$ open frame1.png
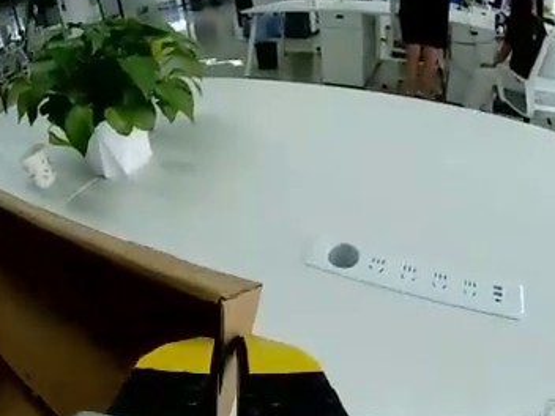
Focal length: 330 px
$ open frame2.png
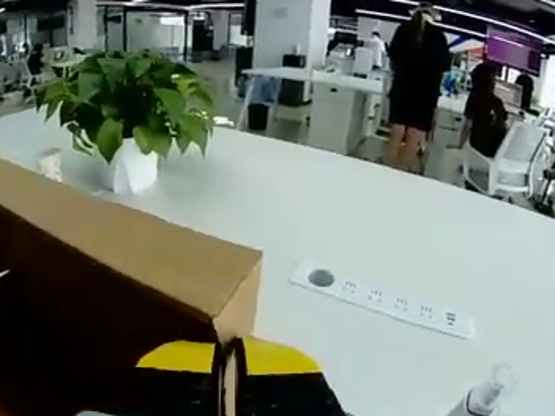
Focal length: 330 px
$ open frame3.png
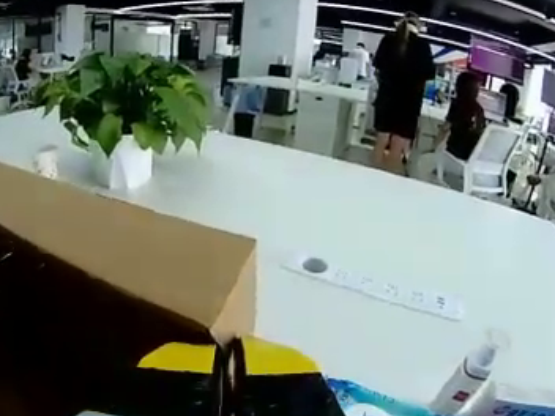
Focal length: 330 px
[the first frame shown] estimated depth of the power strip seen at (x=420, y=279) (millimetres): 377
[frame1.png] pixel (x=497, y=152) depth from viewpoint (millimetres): 589
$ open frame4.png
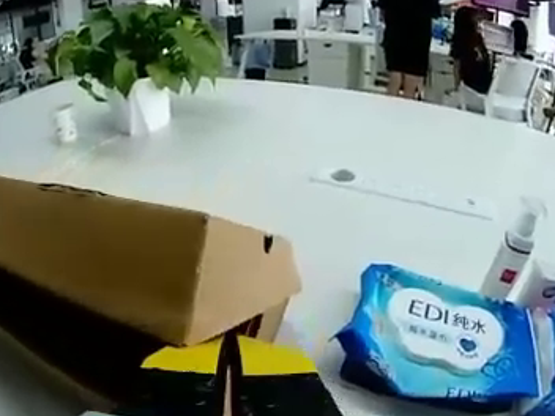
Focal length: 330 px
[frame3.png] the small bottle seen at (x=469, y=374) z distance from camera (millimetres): 246
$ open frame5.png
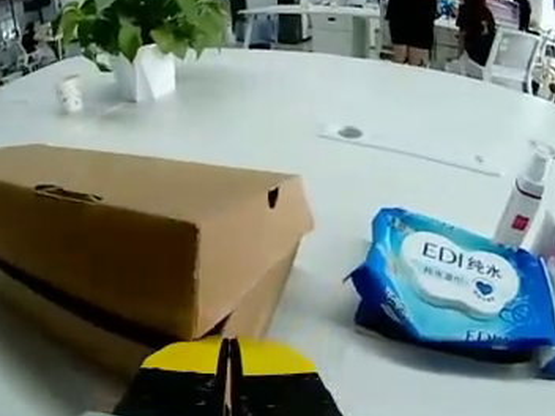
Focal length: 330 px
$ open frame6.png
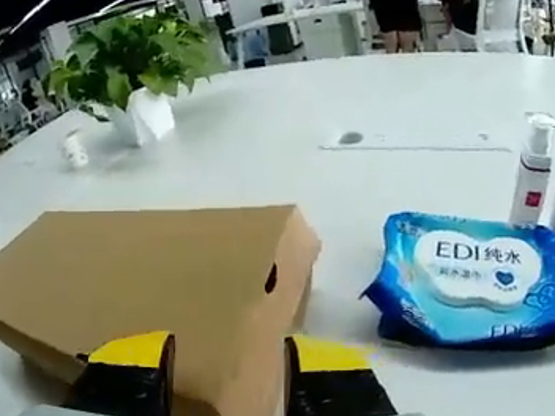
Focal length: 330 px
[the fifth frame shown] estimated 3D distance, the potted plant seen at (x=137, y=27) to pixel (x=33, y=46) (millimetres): 4769
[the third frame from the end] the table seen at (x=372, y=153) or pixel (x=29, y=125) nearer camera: table seen at (x=372, y=153)
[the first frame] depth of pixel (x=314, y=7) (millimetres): 2681
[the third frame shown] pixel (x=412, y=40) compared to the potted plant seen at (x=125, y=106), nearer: potted plant seen at (x=125, y=106)
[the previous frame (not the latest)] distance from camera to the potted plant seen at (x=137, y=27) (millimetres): 504
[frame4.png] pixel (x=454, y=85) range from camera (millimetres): 2448
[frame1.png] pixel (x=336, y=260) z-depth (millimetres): 414
